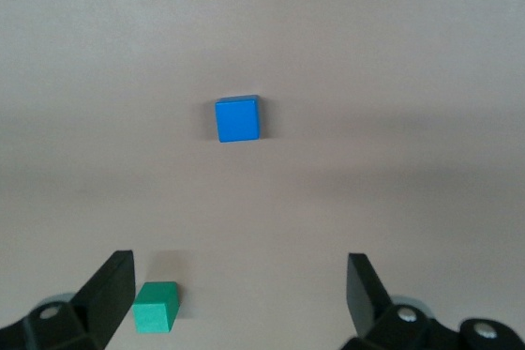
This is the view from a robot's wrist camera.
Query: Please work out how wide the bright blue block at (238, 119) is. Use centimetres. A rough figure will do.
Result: 5
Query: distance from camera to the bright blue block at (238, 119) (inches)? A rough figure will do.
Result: 17
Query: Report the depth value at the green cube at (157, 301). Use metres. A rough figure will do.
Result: 0.51
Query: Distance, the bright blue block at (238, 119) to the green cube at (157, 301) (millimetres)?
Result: 293
